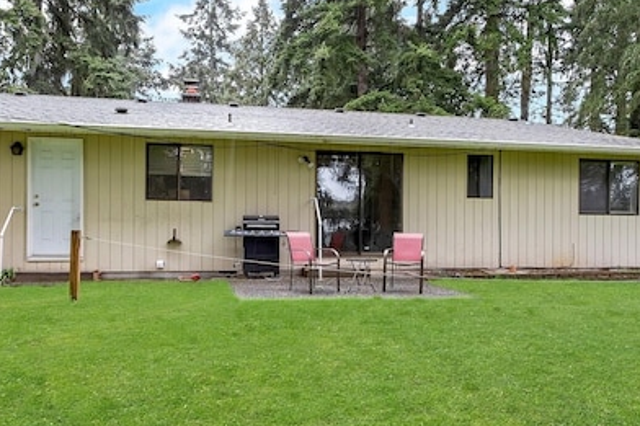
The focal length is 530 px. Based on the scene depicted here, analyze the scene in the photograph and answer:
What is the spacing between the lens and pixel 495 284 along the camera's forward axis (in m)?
7.55

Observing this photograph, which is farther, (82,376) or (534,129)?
(534,129)

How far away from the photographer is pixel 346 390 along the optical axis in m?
3.11

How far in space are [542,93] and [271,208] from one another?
49.2 feet

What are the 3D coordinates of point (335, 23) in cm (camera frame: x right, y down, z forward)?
(44, -554, 1589)

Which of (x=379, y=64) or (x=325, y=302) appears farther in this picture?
(x=379, y=64)

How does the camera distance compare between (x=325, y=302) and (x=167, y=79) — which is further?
(x=167, y=79)

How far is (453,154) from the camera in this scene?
8757 mm

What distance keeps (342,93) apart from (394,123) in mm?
7223

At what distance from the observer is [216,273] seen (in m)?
7.97

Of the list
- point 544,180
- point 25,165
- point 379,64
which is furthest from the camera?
point 379,64

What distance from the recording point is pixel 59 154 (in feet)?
25.0

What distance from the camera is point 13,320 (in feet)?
15.2

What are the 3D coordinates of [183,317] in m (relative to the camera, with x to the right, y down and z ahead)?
(-1.28, 0.98, 4.89)

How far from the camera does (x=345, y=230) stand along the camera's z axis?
8.44 m

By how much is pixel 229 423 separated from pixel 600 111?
55.5 ft

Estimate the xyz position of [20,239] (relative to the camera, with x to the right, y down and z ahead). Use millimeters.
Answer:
(-4259, 377, 7450)

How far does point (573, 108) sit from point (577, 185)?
10569mm

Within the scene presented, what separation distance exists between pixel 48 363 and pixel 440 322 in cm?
326

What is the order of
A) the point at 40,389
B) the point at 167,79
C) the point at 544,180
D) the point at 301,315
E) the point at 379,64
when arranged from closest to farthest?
the point at 40,389 < the point at 301,315 < the point at 544,180 < the point at 379,64 < the point at 167,79

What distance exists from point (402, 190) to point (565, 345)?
4651 millimetres

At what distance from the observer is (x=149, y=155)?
309 inches

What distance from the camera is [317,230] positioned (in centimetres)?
833
